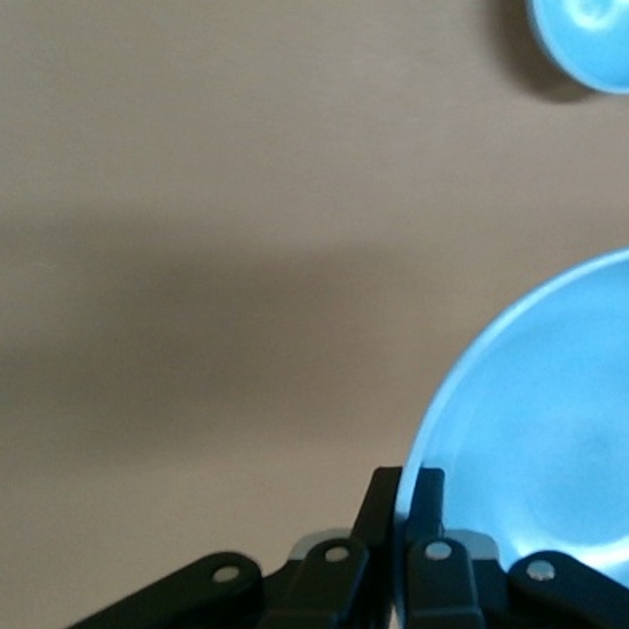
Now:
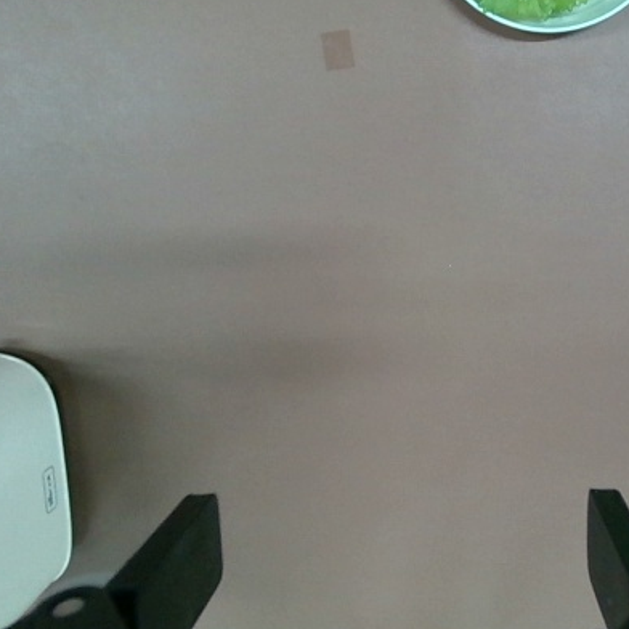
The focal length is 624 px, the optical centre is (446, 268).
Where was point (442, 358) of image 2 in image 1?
[39, 393]
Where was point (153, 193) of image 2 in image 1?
out of view
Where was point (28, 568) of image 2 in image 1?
out of view
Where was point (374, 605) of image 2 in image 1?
out of view
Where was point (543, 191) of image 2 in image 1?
[174, 172]
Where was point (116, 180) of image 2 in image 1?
out of view
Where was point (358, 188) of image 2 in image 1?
out of view
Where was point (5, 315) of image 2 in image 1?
out of view
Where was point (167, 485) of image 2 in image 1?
out of view
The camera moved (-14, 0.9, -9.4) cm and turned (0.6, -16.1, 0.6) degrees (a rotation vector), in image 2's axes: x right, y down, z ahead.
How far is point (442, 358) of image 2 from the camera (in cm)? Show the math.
Same point in image 1: (39, 393)
Lens distortion: small
With the camera's turn undone = (39, 393) rotated by (-0.6, 16.1, -0.6) degrees = (256, 387)
Disparity in x = 256 - 442 = -186 px
Pixels from centre = 256 - 446 = -190 px
Depth = (focal length · move right - pixels from centre · move ahead) / disparity = (624 · (-14) - (-190) · (-9.4)) / (-186) = (-8736 - 1786) / (-186) = -10522 / (-186) = 56.6 cm
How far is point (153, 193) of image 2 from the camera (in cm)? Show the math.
Same point in image 1: out of view, so can't triangulate
Estimated depth ≈ 52.5 cm
